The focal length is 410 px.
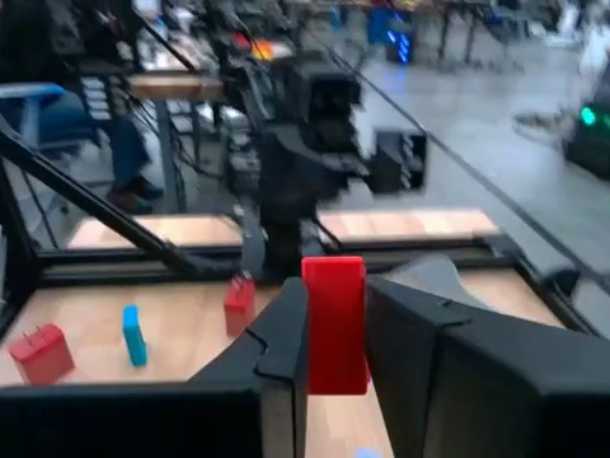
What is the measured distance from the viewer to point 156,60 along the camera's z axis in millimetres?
1964

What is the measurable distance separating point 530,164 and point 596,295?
5.292ft

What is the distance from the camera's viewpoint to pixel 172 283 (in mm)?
594

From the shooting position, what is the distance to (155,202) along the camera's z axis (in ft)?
7.715

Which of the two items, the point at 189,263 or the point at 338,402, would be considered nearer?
the point at 338,402

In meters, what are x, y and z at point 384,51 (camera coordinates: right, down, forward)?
(1.133, -2.535, 5.899)

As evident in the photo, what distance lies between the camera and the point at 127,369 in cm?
46.4

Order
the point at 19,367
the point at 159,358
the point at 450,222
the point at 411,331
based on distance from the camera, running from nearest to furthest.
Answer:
the point at 411,331 < the point at 19,367 < the point at 159,358 < the point at 450,222

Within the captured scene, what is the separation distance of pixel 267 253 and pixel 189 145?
101.19 inches

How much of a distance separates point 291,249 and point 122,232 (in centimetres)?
22.8

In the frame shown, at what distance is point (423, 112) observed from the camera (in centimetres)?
445.2

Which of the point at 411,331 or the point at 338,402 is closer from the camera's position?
the point at 411,331

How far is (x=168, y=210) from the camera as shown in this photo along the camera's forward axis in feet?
6.983

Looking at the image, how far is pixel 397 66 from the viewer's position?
19.337ft

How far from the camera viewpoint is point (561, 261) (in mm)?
2183

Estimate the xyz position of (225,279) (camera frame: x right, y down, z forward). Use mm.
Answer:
(-116, 73, 600)

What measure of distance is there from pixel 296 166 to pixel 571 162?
3.728 m
